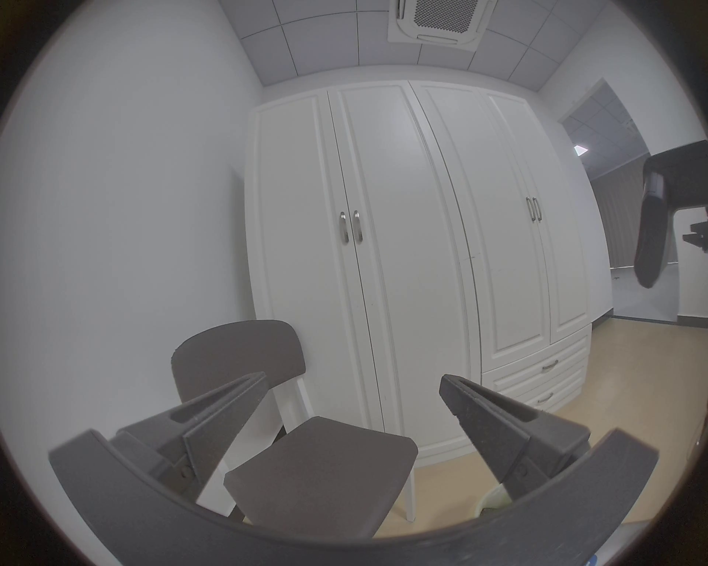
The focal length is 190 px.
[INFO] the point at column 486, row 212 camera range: 23.8 inches.
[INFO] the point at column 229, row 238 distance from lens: 31.5 inches.
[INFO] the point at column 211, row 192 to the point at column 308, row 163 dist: 18.5 inches.
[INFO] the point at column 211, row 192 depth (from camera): 26.9 inches.
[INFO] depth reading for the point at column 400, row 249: 24.5 inches.
